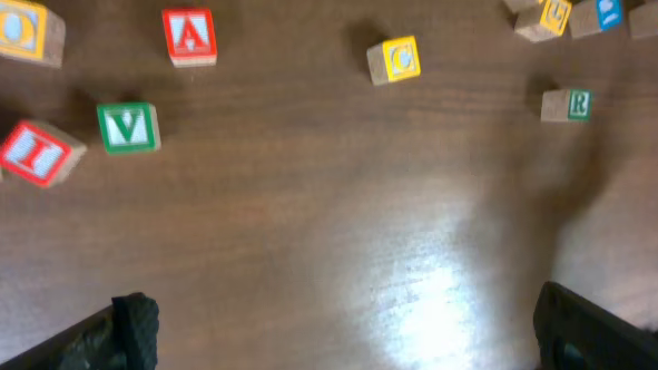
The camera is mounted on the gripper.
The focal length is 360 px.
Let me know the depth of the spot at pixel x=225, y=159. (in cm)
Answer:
28.3cm
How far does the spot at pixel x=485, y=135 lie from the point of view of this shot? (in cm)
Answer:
35.8cm
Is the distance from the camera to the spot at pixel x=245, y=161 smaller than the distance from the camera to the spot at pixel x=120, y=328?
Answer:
no
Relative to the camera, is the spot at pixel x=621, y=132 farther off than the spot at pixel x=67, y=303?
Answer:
yes
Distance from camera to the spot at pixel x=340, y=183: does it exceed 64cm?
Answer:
no
